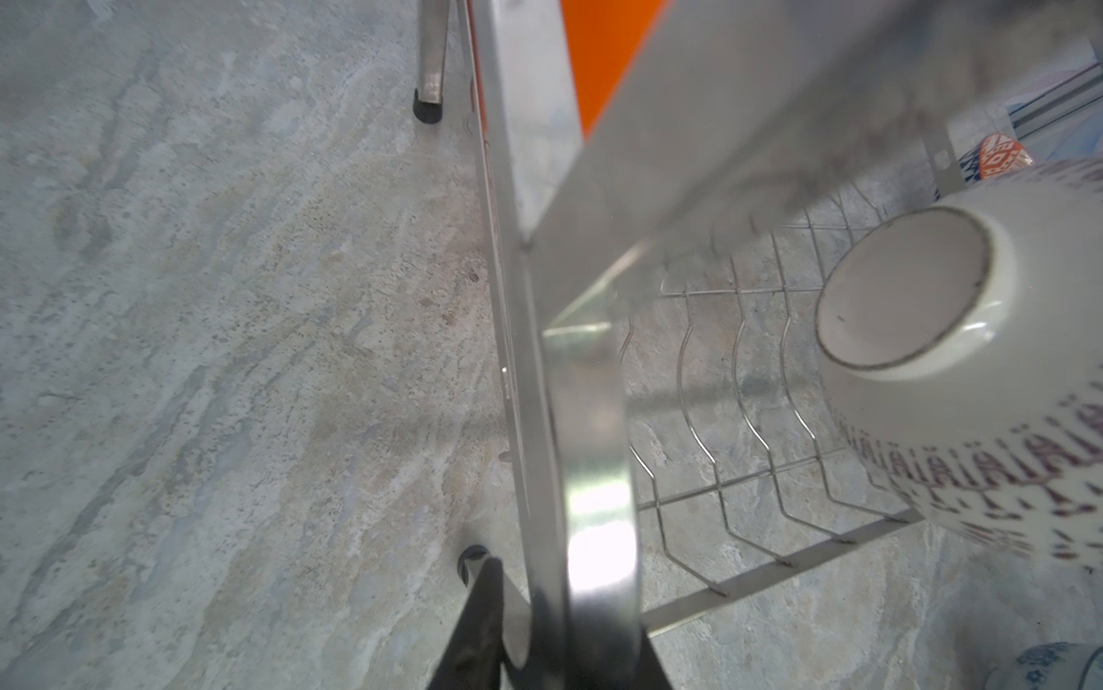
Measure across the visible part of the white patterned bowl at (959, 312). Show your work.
Physical size ≈ 9.2 cm
Edge pixels: (959, 194), (959, 533)
Apparent size = 533 - 194 = 339 px
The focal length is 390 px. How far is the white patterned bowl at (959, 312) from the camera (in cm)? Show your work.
Depth = focal length × physical size / apparent size = 390 × 9.2 / 339 = 10.6 cm
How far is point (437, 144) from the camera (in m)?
0.218
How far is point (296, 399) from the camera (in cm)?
17.2
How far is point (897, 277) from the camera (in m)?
0.115
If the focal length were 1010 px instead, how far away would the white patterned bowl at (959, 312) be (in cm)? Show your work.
Depth = focal length × physical size / apparent size = 1010 × 9.2 / 339 = 27.4 cm
